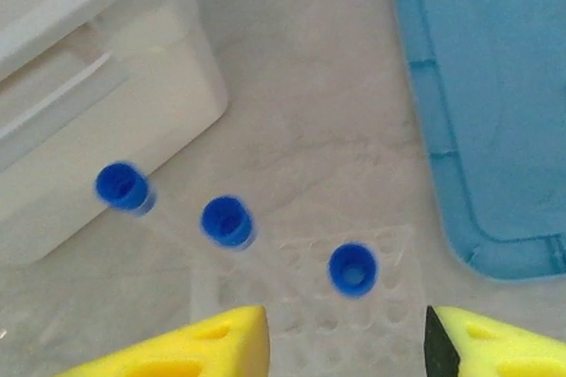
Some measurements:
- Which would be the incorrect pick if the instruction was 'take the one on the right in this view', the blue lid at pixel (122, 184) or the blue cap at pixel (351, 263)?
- the blue lid
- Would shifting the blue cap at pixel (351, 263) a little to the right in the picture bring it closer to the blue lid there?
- no
